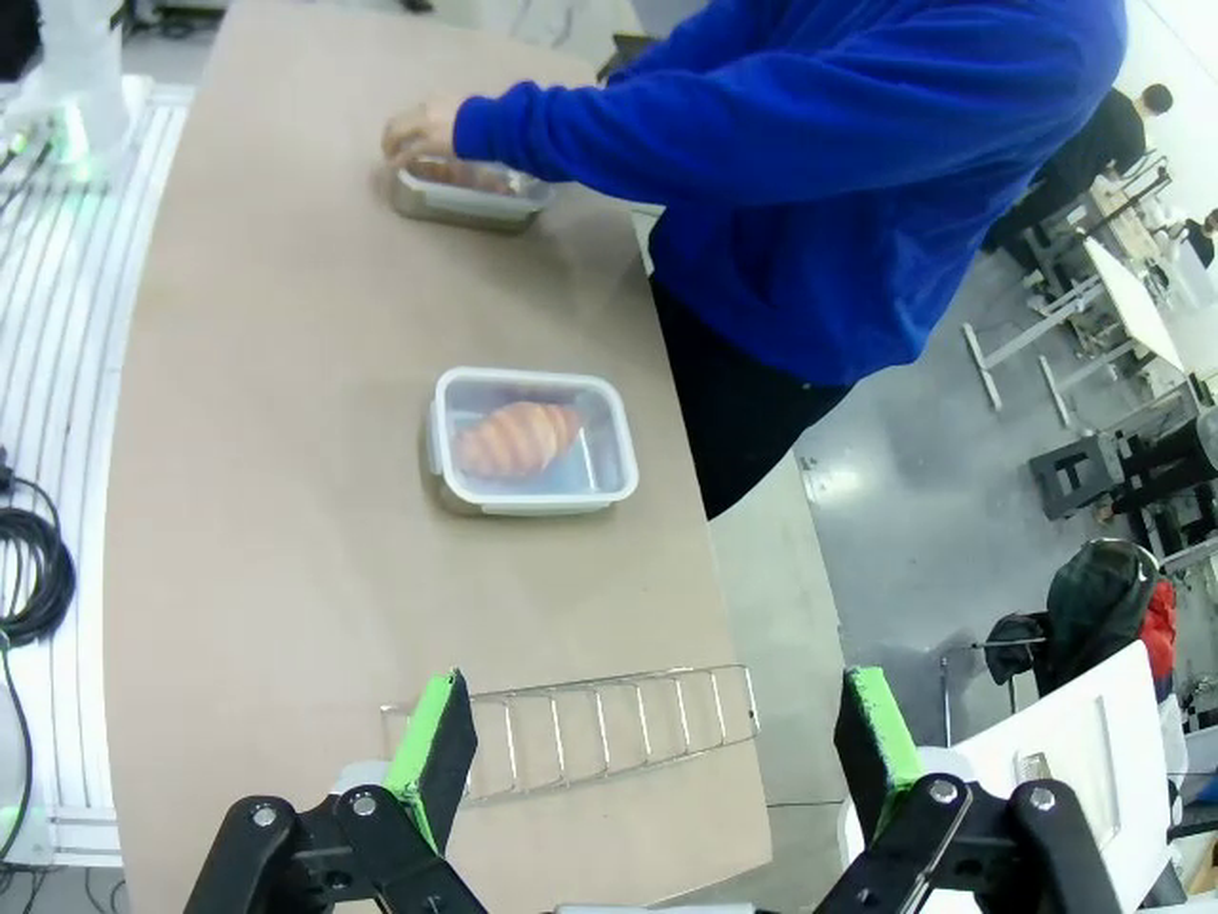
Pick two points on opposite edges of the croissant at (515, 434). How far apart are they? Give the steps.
Physical size ≈ 6.8 cm
Opposite edges: (504, 408), (533, 474)
Apparent size = √((533 - 504)² + (474 - 408)²) = 72 px
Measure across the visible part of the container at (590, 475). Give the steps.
Physical size ≈ 13.7 cm
Opposite edges: (531, 372), (531, 515)
Apparent size = 515 - 372 = 143 px
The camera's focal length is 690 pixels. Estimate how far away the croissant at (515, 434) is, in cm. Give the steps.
Depth = focal length · physical size / apparent size = 690 · 6.8 / 72 = 65.2 cm
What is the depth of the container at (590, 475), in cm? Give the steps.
Depth = focal length · physical size / apparent size = 690 · 13.7 / 143 = 66.1 cm
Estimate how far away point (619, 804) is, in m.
0.576
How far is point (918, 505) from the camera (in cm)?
244.4
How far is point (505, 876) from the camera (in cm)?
50.4
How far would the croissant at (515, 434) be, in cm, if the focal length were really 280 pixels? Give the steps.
Depth = focal length · physical size / apparent size = 280 · 6.8 / 72 = 26.4 cm
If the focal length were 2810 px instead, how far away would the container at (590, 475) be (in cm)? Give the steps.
Depth = focal length · physical size / apparent size = 2810 · 13.7 / 143 = 269.2 cm
